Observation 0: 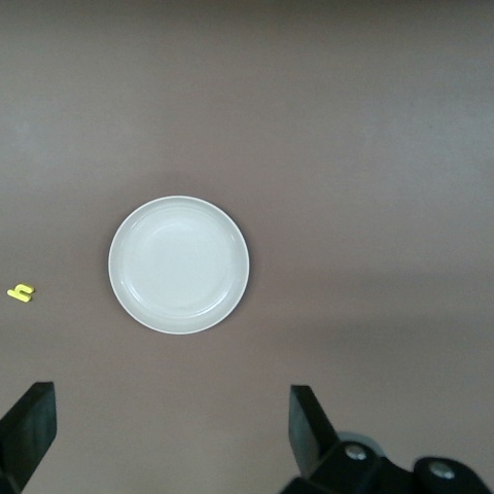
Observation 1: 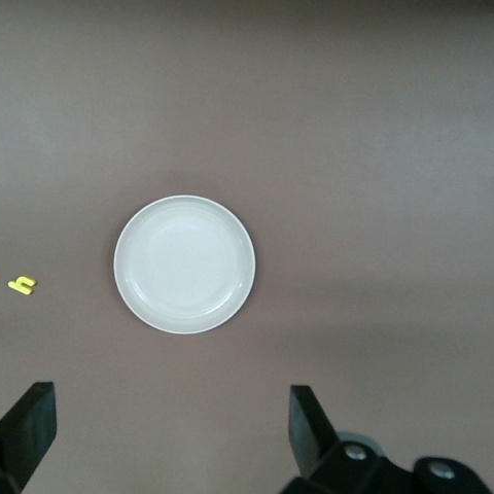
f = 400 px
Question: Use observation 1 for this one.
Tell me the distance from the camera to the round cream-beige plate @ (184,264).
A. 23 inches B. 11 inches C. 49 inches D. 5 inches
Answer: A

